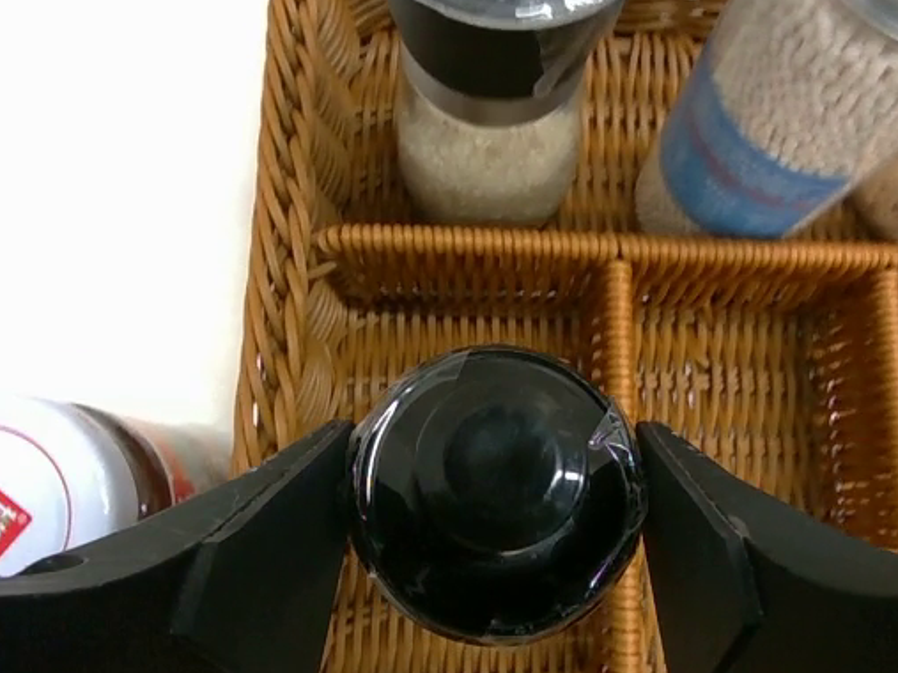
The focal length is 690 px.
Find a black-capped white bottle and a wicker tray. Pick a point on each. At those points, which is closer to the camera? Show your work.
Black-capped white bottle: pixel (496, 491), depth ≈ 11.7 cm
Wicker tray: pixel (291, 193), depth ≈ 19.9 cm
Comparison: 11.7 < 19.9
Closer to the camera: black-capped white bottle
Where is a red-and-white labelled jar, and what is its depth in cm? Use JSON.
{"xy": [52, 486], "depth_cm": 14.9}
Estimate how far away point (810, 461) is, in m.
0.25
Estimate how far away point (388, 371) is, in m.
0.24
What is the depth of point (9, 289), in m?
0.25
